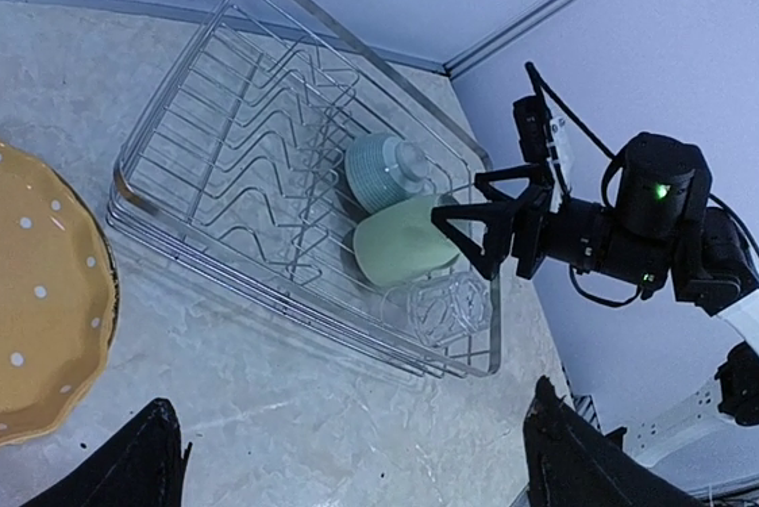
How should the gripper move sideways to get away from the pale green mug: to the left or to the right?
left

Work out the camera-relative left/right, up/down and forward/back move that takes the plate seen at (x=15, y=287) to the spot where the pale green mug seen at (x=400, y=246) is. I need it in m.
0.251 m right, 0.001 m up, 0.232 m forward

